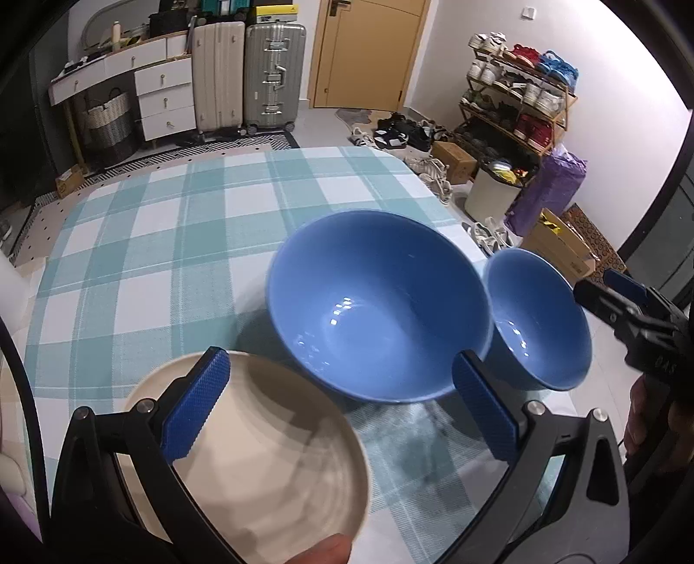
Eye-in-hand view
[INFO] viewer distance to the checked tablecloth at pixel (173, 226) (millimetres): 351
[INFO] far object pixel (452, 175) vs pixel (191, 463): pixel (452, 175)
[INFO] depth offset pixel (144, 388) relative to pixel (512, 405) (millimetres): 110
[INFO] straight-line distance pixel (452, 175) to the checked tablecloth at pixel (173, 226) (millimetres): 1613
[INFO] camera depth of pixel (525, 155) (millimetres): 1304
